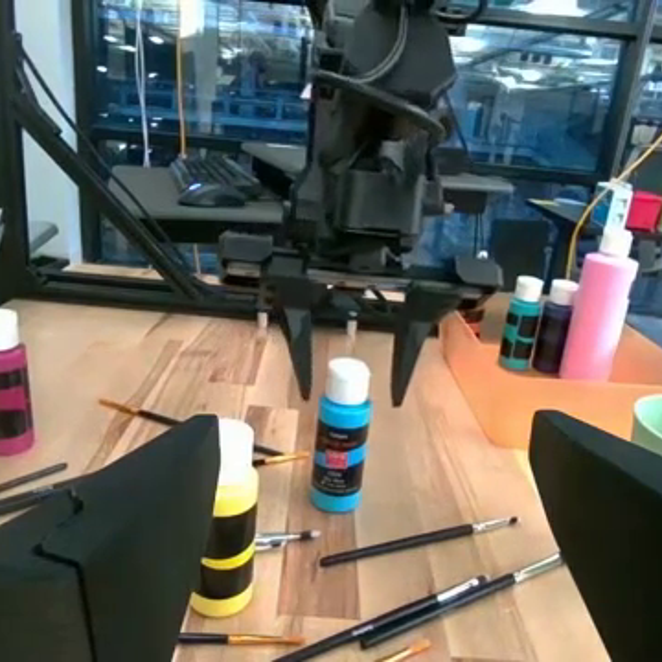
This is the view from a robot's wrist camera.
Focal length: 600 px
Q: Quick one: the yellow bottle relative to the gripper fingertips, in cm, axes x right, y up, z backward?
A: -6.4, -11.5, -18.9
